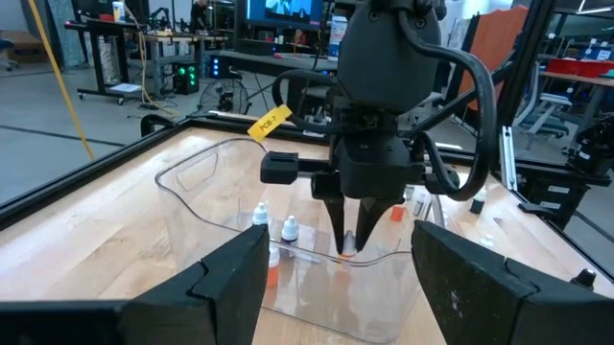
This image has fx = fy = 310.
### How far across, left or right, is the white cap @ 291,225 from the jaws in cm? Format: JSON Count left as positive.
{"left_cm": 3.2}

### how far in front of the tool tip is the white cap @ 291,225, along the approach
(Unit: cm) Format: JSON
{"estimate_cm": 21.9}

